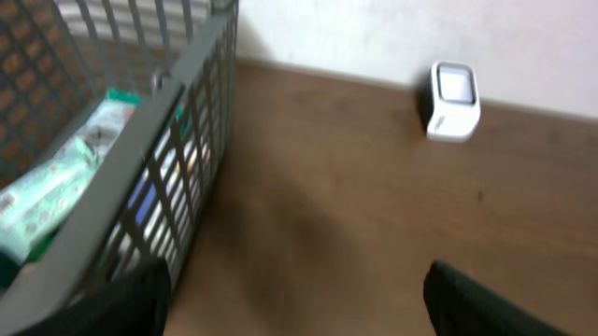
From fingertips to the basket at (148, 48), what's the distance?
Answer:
about 0.446 m
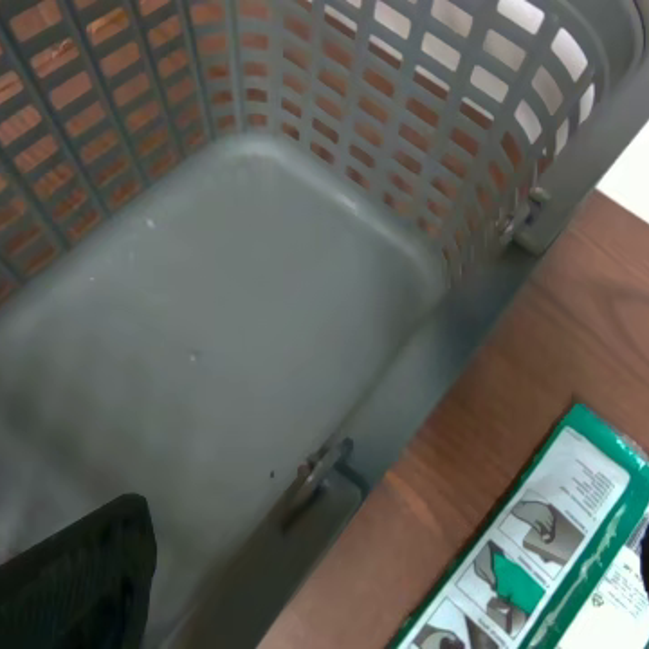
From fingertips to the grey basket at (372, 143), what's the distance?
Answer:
about 0.381 m
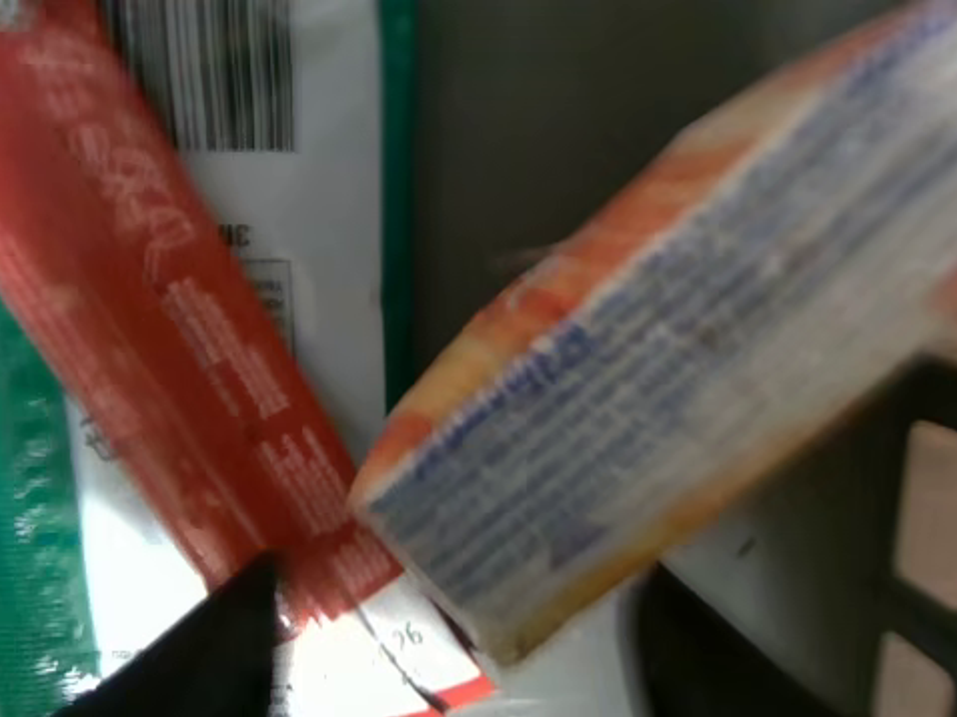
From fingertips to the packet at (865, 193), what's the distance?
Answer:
about 0.072 m
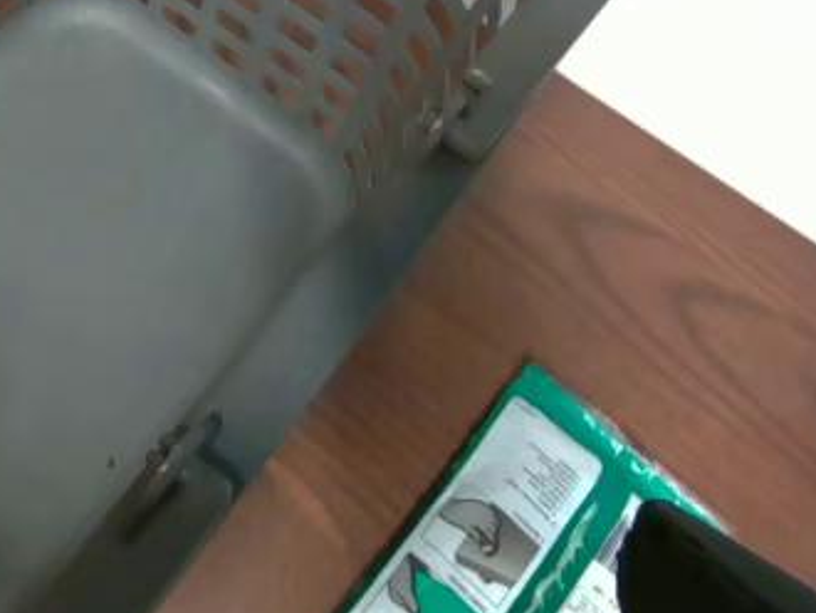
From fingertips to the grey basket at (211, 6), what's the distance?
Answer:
about 0.401 m
